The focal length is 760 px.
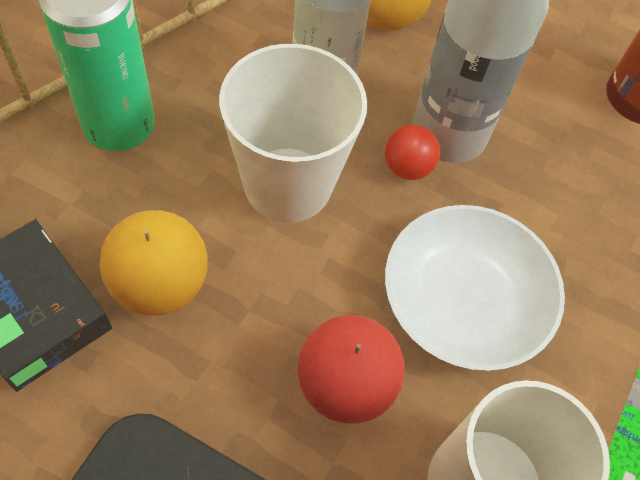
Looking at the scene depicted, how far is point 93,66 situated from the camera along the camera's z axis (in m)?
0.470

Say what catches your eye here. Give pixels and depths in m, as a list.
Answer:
- box (41, 307): 0.466 m
- can (103, 69): 0.474 m

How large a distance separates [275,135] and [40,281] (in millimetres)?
190

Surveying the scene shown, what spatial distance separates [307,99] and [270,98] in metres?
0.025

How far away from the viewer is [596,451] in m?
0.384

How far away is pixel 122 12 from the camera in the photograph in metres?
0.449

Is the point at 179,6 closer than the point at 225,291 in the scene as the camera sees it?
No

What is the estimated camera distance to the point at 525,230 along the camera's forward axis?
1.706ft

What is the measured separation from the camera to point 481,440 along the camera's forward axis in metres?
0.471

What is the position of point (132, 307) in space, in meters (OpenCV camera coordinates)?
(-0.115, 0.041, 0.466)

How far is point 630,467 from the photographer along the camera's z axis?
1.352m

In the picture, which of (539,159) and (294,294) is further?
(539,159)

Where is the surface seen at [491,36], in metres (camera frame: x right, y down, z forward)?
(0.103, -0.122, 0.456)

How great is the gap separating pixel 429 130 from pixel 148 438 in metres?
0.283

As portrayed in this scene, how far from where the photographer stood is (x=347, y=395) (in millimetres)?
430

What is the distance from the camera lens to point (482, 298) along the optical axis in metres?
0.517

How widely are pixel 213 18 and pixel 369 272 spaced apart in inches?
10.14

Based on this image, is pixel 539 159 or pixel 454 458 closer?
pixel 454 458
